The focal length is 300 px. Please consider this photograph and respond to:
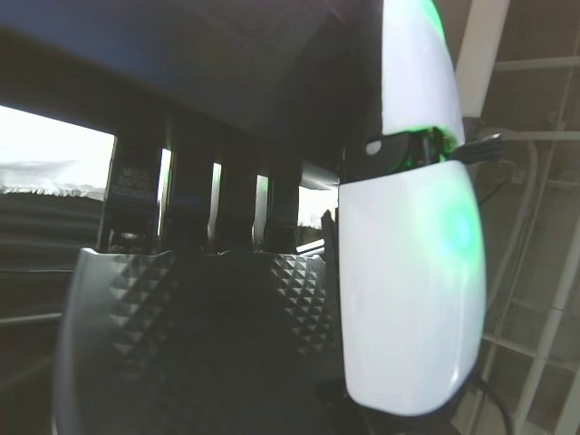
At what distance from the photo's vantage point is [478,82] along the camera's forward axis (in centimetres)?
154.2

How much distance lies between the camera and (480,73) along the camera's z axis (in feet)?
5.050

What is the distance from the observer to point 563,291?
172.6cm
